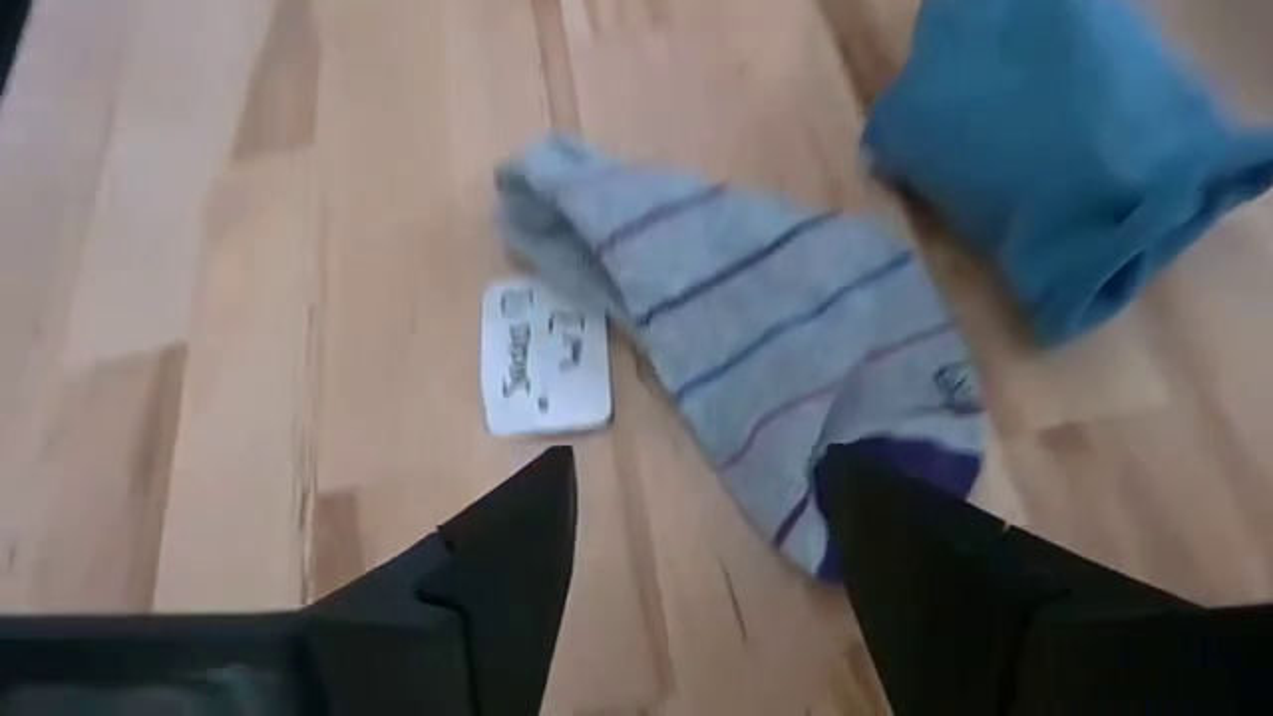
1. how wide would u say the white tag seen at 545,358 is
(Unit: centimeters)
3.7 centimeters
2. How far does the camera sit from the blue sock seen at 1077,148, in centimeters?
14.4 centimeters
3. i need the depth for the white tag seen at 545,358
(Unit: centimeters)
18.3 centimeters
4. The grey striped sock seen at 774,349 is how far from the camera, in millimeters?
161 millimeters
